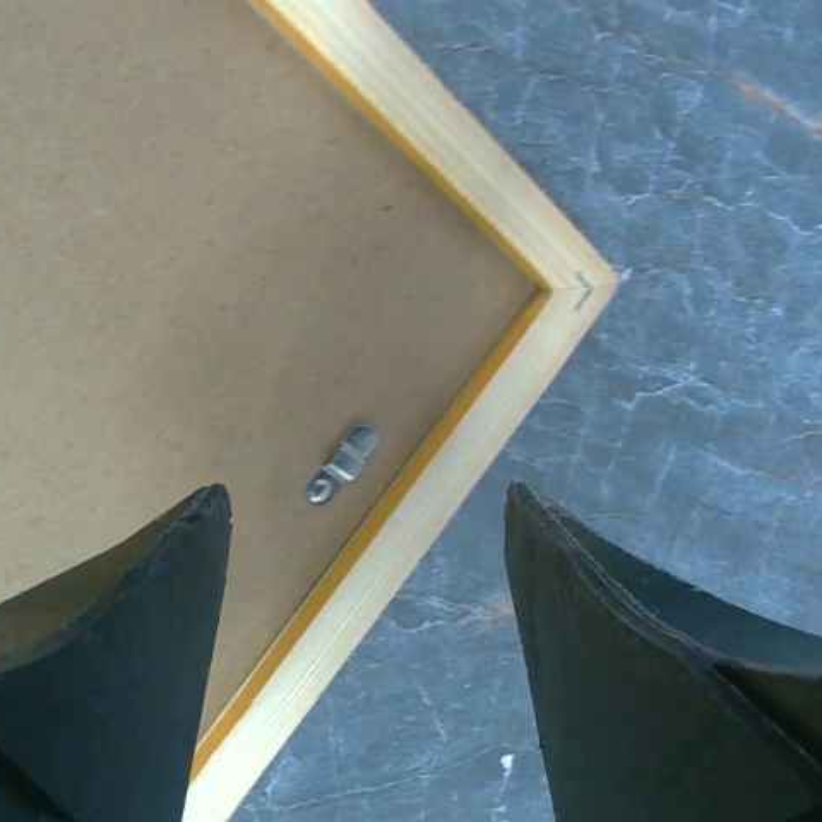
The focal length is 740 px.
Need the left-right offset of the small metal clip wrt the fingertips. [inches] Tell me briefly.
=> About 0.3 inches to the left, I think.
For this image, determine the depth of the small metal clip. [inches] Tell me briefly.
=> 7.4 inches, roughly.
